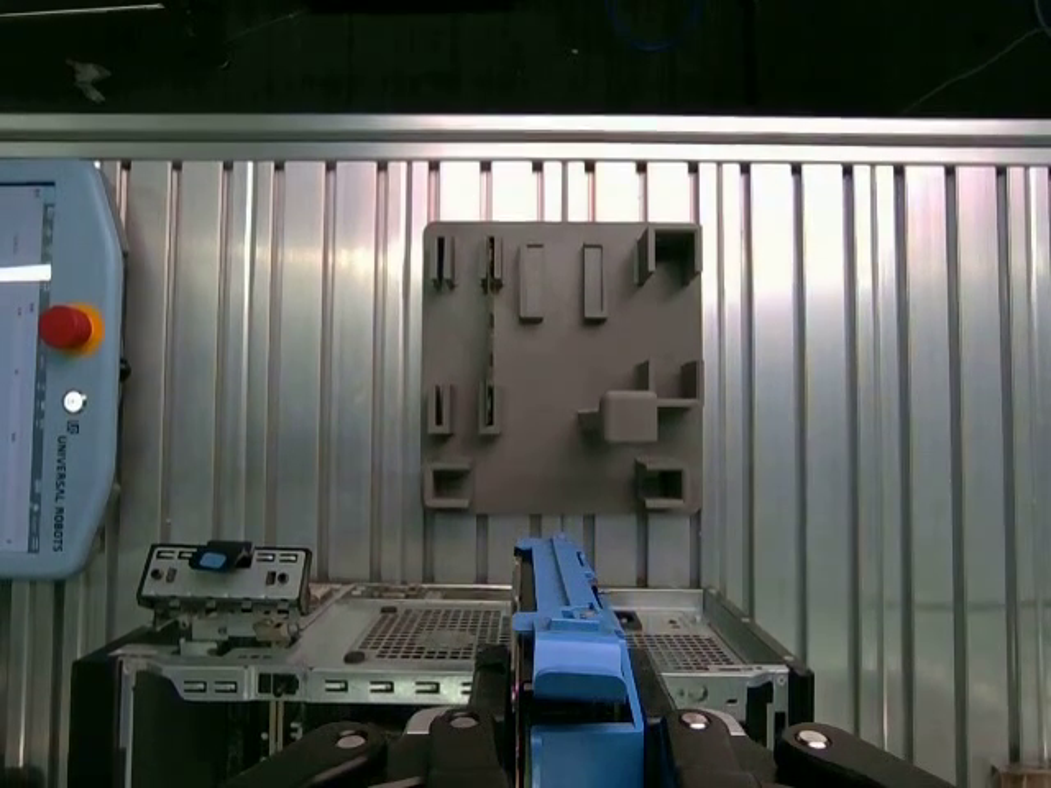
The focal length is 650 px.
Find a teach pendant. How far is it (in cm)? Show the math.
Location: (48, 429)
Edge pixels: (62, 160), (62, 578)
Span in pixels = 578 - 160 = 418 px
Physical span ≈ 29.3 cm
Distance = focal length * physical span / span in pixels = 650 * 29.3 / 418 = 45.6 cm
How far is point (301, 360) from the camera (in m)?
0.489
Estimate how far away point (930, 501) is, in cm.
48.8
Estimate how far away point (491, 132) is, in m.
0.495
